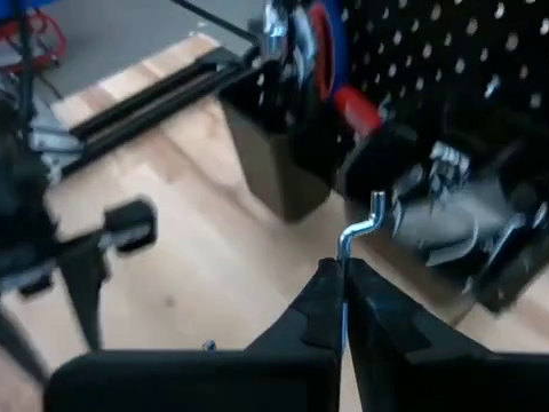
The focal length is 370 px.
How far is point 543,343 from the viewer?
1.095ft

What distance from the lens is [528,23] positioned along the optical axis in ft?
0.590

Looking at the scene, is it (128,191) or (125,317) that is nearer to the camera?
(125,317)

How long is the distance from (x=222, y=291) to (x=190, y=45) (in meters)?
0.512

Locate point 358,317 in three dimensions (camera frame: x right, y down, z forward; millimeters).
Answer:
(19, 25, 82)

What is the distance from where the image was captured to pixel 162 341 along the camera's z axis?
1.273 feet

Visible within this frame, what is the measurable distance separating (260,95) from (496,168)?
0.210m

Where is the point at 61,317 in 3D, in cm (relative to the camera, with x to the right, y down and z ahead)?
(-23.0, 12.1, 41.9)

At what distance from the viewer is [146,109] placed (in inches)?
23.65

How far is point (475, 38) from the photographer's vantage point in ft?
0.678

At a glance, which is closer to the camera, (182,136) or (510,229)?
(510,229)

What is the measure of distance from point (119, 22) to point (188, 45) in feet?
7.117

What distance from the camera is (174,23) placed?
2.424 meters

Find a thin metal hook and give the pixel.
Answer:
(358, 232)

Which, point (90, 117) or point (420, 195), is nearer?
point (420, 195)

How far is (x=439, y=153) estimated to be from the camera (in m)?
0.224

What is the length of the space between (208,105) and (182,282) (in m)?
0.311

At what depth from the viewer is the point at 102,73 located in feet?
7.017
